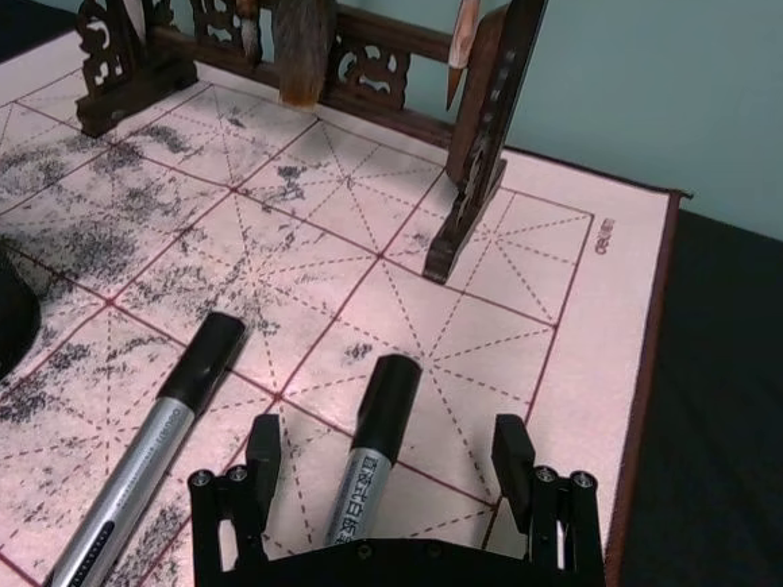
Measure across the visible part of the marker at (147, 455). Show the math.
Physical size ≈ 1.6 cm
Opposite edges: (130, 446), (166, 467)
Apparent size = sqrt((166 - 130)^2 + (467 - 446)^2) = 42 px
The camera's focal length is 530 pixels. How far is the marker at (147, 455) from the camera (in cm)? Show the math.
Depth = focal length * physical size / apparent size = 530 * 1.6 / 42 = 20.2 cm
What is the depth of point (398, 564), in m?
0.101
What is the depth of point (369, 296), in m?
0.273
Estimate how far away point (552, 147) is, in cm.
37.2
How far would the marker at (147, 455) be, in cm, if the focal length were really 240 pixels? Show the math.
Depth = focal length * physical size / apparent size = 240 * 1.6 / 42 = 9.1 cm
